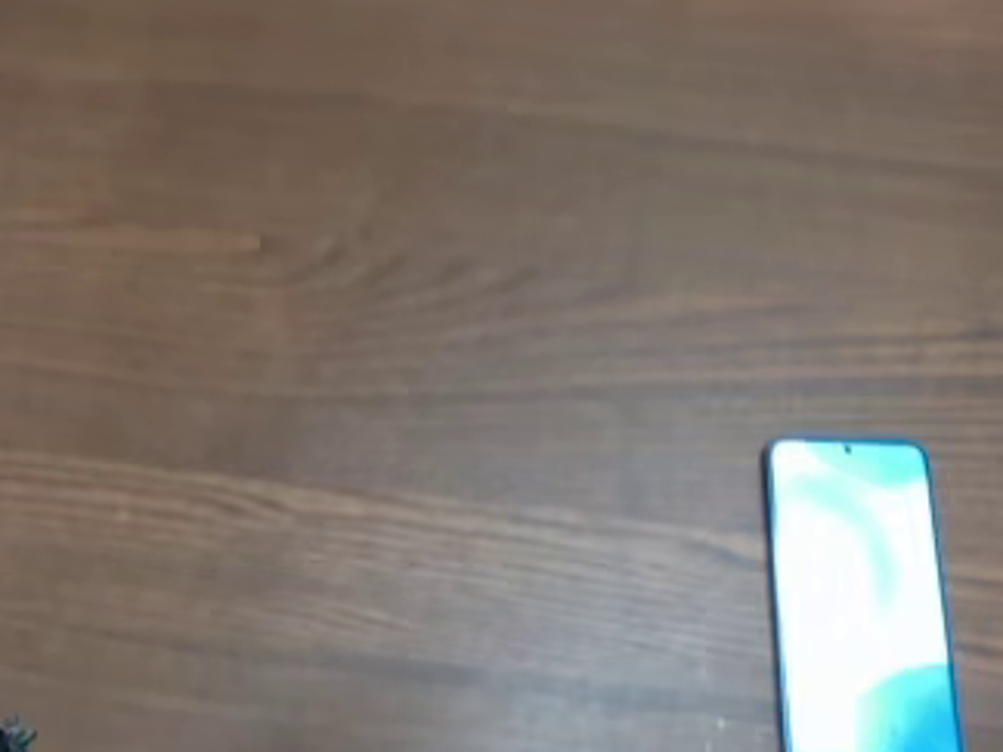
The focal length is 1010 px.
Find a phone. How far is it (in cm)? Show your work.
Position in the image: (855, 549)
Edges: (774, 628), (947, 616)
Apparent size = sqrt((947 - 774)**2 + (628 - 616)**2) = 173 px
True size ~ 7.8 cm
Distance = focal length * true size / apparent size = 1010 * 7.8 / 173 = 45.5 cm
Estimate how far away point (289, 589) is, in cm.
44.1
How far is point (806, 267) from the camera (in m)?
0.51
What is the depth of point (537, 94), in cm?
53.6
